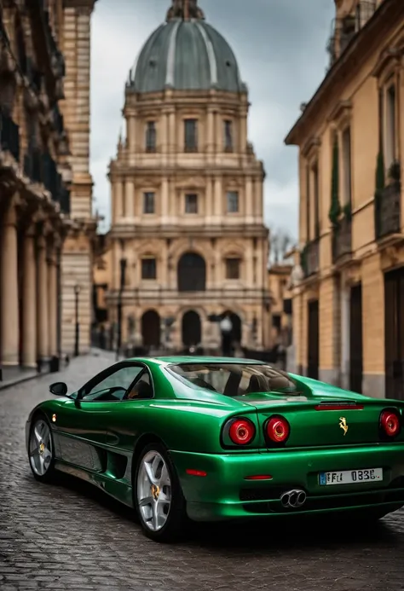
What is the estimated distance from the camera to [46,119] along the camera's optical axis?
3812 centimetres

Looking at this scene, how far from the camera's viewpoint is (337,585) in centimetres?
499

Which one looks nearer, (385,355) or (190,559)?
(190,559)

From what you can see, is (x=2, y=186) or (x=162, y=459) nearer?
(x=162, y=459)

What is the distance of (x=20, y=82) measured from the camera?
3209cm

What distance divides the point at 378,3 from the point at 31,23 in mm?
16957

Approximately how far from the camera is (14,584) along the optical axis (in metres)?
4.94

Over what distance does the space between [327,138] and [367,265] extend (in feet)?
17.5

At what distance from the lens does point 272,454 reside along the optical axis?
5652mm

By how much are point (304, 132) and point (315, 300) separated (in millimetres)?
5070

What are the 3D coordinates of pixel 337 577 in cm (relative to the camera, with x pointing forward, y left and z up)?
(514, -75, -157)

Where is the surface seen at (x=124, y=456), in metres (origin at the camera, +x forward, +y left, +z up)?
(6.58, 0.55, -1.14)

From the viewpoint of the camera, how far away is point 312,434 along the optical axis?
582 centimetres

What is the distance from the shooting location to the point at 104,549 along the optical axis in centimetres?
579

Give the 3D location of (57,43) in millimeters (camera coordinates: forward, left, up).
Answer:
(48406, 7549, 13138)

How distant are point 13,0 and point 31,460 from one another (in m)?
25.2

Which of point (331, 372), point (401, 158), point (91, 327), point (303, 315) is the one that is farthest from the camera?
point (91, 327)

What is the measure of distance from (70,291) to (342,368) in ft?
117

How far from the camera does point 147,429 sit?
20.4 feet

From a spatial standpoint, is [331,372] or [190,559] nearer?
[190,559]

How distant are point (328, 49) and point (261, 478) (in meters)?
21.7

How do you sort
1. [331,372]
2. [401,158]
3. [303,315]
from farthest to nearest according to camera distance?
[303,315], [331,372], [401,158]

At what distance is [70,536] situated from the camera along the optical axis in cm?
613
